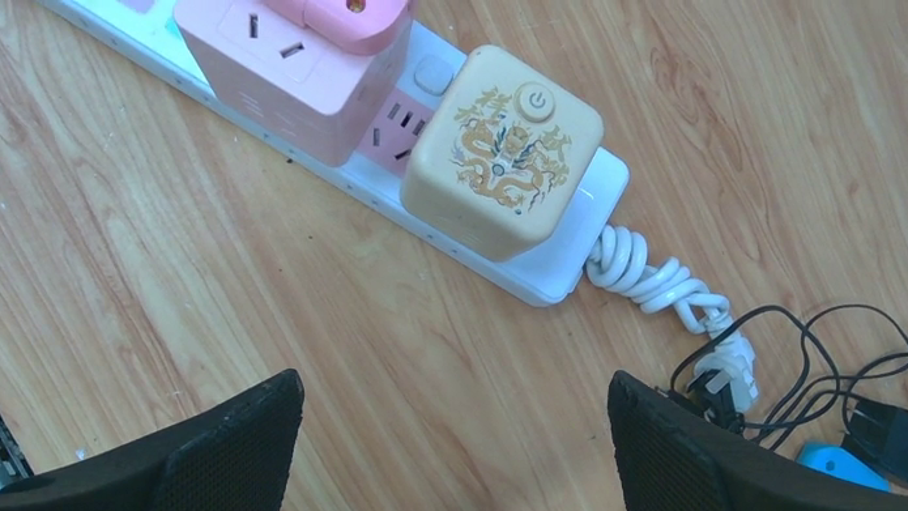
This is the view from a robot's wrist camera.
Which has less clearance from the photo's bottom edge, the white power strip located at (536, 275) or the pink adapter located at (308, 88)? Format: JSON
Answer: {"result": "the white power strip"}
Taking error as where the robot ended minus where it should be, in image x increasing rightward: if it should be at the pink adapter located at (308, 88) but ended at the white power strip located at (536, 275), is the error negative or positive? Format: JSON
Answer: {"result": "positive"}
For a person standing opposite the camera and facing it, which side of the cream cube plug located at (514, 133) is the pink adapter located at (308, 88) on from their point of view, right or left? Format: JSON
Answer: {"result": "right"}
